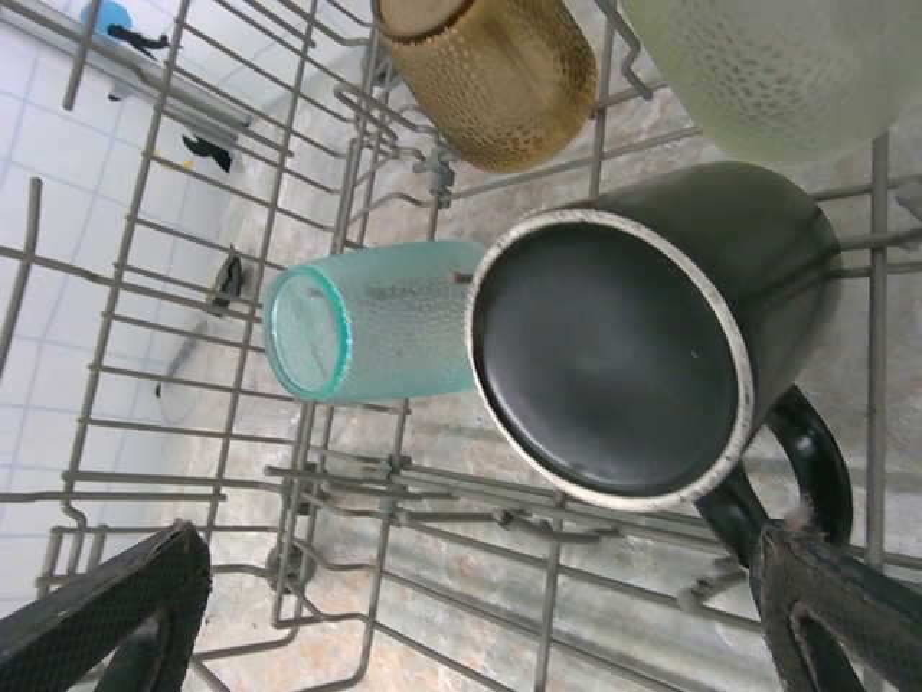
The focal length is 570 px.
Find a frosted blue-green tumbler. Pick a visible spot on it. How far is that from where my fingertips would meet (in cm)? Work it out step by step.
Where the fingertips would meet: pixel (478, 552), depth ≈ 9.5 cm
Frosted blue-green tumbler: pixel (363, 325), depth ≈ 21.2 cm
Ahead = object depth − fingertip depth = 21.2 − 9.5 = 11.7 cm
Right of the fingertips ≈ -4.1 cm
Down from the fingertips ≈ -4.3 cm
Total distance = √(ahead² + right² + down²) = √(11.7² + (-4.1)² + (-4.3)²) = 13.1 cm
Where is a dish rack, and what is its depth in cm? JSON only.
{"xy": [398, 493], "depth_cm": 30.1}
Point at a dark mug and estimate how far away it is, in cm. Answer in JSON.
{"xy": [649, 317], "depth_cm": 12.6}
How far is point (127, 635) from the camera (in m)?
0.075
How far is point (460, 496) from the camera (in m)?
0.300
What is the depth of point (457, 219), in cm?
37.5
